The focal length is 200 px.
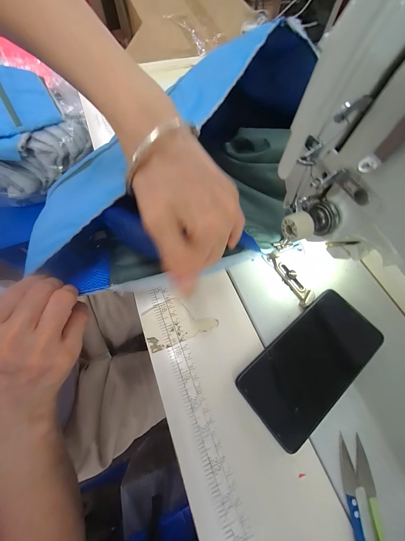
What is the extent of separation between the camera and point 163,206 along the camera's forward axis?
12.9cm

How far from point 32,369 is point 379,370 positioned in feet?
1.101

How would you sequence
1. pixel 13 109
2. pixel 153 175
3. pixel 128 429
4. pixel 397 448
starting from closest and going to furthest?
1. pixel 153 175
2. pixel 397 448
3. pixel 128 429
4. pixel 13 109

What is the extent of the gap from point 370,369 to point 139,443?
801mm

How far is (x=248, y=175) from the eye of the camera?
27.7 cm

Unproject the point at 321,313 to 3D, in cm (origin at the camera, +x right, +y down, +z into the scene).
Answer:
(13.9, 5.0, 22.8)

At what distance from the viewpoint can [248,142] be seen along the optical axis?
269 millimetres

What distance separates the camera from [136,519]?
0.423 meters

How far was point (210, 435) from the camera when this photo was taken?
7.44 inches

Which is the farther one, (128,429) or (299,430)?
(128,429)

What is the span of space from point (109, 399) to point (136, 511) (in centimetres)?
33.7

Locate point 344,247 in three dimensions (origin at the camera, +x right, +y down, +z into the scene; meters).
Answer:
(0.125, -0.020, 0.172)

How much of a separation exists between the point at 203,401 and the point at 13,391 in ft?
0.521

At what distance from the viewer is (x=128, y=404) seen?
13.06 inches

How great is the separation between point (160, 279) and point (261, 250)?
5.33 inches

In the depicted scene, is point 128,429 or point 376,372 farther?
point 128,429

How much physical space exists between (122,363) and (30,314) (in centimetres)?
28.3

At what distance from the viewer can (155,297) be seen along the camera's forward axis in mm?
242

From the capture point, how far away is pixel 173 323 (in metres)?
0.231

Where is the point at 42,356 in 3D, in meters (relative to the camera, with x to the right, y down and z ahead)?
(-0.117, 0.063, 0.143)

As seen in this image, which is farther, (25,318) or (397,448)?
(397,448)

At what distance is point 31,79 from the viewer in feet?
1.855

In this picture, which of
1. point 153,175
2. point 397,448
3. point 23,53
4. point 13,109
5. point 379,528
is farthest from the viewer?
point 23,53
